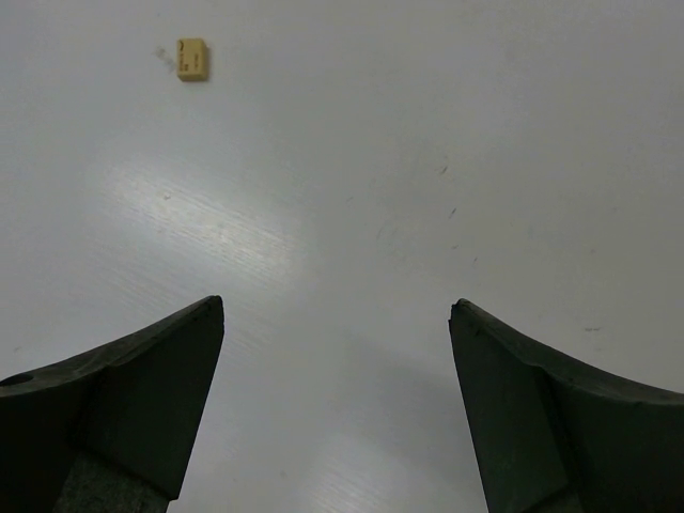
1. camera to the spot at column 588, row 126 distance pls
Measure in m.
0.357 meters
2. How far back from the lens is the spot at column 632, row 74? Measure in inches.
14.2 inches
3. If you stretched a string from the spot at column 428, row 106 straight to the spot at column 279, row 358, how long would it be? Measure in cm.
24.6 centimeters
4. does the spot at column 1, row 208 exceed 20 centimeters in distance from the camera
yes
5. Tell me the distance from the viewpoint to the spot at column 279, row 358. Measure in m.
0.340 meters
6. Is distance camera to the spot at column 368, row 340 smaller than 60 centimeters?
yes
